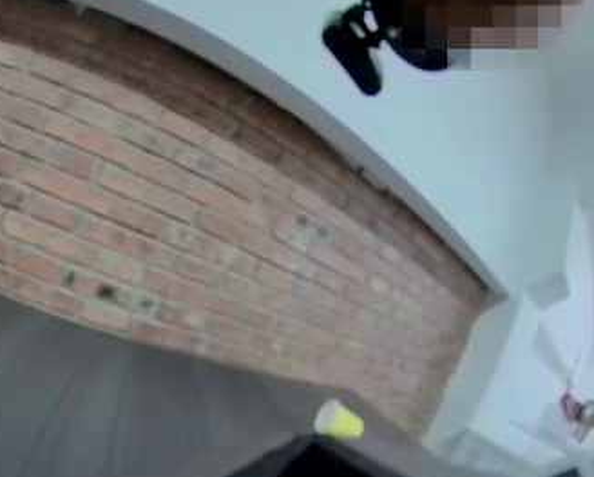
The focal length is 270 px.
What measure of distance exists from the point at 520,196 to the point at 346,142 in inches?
37.70

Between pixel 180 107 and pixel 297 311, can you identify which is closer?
pixel 180 107

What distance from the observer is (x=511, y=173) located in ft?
3.265

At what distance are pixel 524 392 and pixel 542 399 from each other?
374 millimetres

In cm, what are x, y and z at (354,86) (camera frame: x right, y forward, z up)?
(12.9, 62.0, 36.2)

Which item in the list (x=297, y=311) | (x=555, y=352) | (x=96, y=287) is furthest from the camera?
(x=555, y=352)

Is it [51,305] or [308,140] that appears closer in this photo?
[51,305]

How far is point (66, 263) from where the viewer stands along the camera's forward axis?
1.541 ft

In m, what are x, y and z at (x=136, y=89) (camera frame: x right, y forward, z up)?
(-0.339, 0.532, 0.333)

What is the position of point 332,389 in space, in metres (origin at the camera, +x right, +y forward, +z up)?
(0.107, 0.737, -0.452)

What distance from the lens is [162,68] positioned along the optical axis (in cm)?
55.1

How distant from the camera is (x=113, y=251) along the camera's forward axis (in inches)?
20.30

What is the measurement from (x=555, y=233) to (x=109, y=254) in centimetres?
167.3

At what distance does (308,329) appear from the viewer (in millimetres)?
721

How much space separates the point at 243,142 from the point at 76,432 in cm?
62.2

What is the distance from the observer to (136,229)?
53.9 cm

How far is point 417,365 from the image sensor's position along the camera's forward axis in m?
0.948

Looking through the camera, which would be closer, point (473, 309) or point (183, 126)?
point (183, 126)

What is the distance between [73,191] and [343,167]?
648 millimetres

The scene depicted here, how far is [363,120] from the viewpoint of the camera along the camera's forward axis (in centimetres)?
63.2

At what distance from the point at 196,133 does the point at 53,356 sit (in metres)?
0.513

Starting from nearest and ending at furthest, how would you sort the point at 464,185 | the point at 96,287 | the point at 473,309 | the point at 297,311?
the point at 96,287, the point at 297,311, the point at 464,185, the point at 473,309

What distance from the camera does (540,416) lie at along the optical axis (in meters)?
1.362
